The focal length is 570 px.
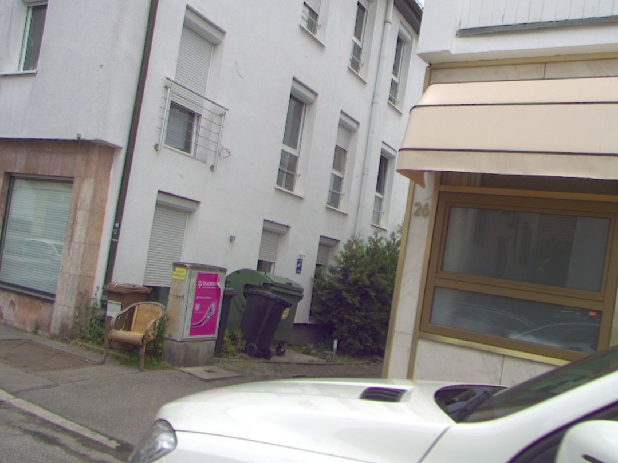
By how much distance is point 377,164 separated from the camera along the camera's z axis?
15.5 meters

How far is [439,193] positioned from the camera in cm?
532

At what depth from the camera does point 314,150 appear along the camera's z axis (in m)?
12.7

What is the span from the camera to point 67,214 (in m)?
8.61

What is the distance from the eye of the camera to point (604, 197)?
535 centimetres

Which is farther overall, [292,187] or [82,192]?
[292,187]

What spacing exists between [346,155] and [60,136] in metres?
7.60

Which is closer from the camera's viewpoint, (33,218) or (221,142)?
(33,218)

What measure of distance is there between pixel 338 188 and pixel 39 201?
25.1ft

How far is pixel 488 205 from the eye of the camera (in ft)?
16.5

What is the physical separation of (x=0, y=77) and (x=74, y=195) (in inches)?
109

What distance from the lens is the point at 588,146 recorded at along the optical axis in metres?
3.95

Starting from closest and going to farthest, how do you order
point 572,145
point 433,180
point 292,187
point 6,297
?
point 572,145, point 433,180, point 6,297, point 292,187

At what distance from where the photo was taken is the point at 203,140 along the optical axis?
32.8ft

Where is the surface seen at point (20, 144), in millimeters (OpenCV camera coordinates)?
(-4558, -1309, 9167)

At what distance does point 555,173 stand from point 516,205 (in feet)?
2.92

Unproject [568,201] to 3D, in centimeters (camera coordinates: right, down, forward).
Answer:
(217, -23, 469)

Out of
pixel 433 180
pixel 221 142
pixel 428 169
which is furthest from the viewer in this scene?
pixel 221 142

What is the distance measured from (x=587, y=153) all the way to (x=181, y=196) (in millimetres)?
6803

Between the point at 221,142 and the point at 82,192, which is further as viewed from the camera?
the point at 221,142

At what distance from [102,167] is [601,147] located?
658cm

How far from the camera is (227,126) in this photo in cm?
1028

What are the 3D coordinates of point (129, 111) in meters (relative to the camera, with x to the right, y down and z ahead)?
(-2.60, -1.66, 8.39)
